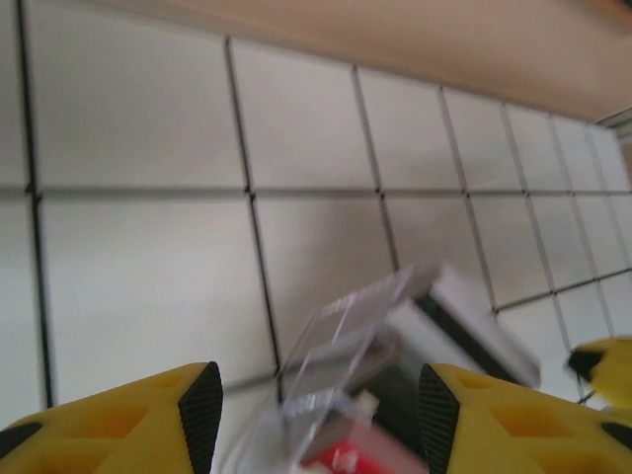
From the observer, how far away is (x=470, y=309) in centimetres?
18.6

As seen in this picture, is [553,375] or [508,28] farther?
[553,375]

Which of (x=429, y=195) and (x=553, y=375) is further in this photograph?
(x=553, y=375)

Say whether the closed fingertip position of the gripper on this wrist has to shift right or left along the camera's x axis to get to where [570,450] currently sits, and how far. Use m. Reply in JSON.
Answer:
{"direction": "right", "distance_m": 0.037}

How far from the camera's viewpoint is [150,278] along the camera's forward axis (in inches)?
7.17

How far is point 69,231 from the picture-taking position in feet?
0.553

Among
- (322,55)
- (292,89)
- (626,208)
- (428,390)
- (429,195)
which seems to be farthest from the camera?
(626,208)

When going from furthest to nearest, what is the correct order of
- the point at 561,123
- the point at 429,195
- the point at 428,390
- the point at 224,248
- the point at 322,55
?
the point at 561,123 > the point at 429,195 > the point at 322,55 > the point at 224,248 > the point at 428,390

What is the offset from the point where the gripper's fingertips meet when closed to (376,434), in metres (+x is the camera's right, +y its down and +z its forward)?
(0.026, 0.050, 0.074)

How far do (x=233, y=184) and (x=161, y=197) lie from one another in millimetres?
40

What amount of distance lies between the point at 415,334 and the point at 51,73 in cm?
20.8

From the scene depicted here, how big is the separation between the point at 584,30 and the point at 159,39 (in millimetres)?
350

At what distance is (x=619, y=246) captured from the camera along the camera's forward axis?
19.12 inches

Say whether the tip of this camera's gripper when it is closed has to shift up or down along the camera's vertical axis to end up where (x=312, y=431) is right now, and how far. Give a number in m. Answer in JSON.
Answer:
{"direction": "down", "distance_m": 0.049}

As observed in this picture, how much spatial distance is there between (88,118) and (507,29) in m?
0.311

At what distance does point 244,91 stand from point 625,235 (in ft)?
1.738

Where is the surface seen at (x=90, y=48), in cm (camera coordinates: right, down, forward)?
(-11.1, -9.4, 19.1)

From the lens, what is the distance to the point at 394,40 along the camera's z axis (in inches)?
11.51

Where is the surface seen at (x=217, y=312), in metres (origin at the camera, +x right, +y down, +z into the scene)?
(-0.048, 0.037, 0.196)

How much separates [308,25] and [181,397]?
0.832 ft

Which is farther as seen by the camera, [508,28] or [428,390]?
[508,28]

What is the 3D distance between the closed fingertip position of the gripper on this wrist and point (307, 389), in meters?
0.106

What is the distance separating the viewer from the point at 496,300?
0.322 m

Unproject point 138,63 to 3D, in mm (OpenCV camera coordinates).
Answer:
(-92, -92, 202)

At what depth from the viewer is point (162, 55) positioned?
21.1 centimetres

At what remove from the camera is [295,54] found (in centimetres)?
26.2

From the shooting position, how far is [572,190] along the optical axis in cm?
45.0
